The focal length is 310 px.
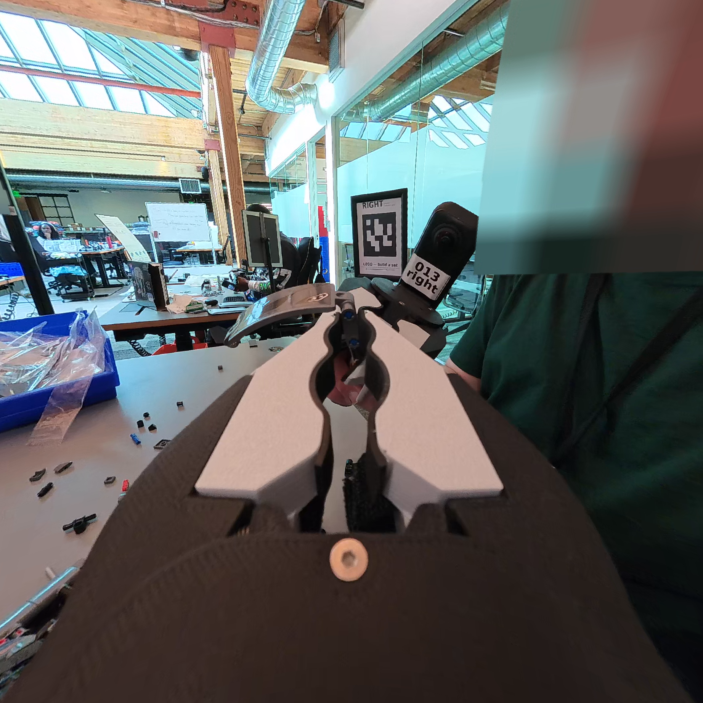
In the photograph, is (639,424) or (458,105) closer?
(639,424)

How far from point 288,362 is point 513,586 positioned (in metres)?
0.076

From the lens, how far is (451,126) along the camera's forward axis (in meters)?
2.521

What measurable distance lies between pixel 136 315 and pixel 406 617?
1993 millimetres

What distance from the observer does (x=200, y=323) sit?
5.558ft

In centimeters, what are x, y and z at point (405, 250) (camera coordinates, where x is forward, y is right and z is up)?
(108.7, 18.7, 36.4)

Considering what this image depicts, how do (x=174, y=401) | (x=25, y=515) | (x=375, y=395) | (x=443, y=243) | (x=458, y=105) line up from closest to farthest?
(x=375, y=395) → (x=443, y=243) → (x=25, y=515) → (x=174, y=401) → (x=458, y=105)

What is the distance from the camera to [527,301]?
1.193 feet

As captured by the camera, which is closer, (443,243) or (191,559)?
(191,559)

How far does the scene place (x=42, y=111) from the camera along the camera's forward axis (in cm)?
474.8

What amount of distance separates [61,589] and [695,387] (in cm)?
47.6

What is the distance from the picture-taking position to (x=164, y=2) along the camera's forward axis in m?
2.818

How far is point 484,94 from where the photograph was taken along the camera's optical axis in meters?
3.533

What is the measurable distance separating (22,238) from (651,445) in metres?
1.830

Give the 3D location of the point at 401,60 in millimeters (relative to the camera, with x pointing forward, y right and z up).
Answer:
(2482, 401, 2406)

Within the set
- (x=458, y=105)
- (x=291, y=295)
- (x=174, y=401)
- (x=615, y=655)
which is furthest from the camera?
(x=458, y=105)

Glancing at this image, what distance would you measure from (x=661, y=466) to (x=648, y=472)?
11mm

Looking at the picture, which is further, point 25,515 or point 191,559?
point 25,515

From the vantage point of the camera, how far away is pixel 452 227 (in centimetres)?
24.0

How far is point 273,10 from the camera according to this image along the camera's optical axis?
230.5 centimetres

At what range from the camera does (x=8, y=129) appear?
4.669m

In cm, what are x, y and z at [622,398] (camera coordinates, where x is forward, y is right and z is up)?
(28.3, 24.7, -4.2)

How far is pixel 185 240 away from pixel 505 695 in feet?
18.894
